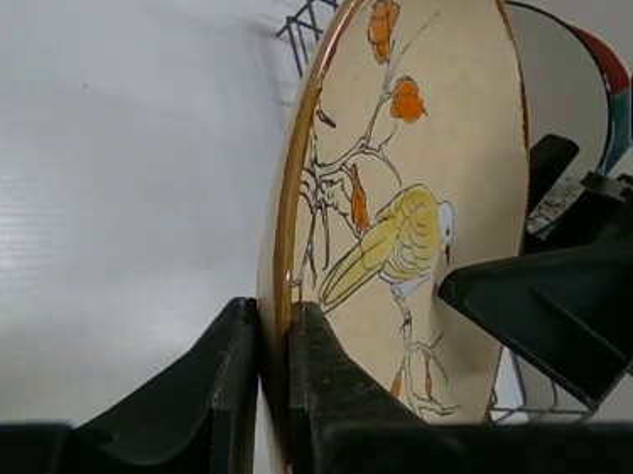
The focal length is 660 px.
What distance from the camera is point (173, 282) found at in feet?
1.292

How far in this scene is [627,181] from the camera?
0.324 meters

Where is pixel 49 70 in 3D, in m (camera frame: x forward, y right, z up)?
(0.364, -0.149, 0.093)

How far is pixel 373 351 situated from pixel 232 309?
0.084 meters

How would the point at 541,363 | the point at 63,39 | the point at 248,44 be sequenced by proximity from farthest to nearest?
the point at 248,44 → the point at 63,39 → the point at 541,363

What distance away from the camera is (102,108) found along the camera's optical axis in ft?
1.269

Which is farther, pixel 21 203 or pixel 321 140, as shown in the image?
pixel 21 203

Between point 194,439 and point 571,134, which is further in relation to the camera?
point 571,134

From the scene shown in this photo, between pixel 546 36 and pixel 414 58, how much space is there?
36.9cm

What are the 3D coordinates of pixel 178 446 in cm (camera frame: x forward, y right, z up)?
(6.5, -1.4, -2.1)

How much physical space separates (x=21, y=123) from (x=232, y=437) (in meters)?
0.310

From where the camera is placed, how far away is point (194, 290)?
0.406 m

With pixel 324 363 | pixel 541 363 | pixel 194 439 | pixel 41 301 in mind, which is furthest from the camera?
pixel 41 301

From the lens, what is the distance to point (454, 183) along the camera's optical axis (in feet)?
0.793

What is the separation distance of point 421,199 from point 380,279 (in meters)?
0.035

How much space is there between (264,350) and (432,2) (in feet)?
0.462

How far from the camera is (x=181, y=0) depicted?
0.474 meters

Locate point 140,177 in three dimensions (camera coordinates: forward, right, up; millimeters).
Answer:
(396, -106, 36)

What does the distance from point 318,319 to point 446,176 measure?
12.6 centimetres

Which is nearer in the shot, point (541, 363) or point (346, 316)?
point (346, 316)

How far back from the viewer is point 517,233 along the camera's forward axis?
27.0 cm

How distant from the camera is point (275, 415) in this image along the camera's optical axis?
0.129 m

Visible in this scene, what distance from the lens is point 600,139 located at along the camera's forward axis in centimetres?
51.6
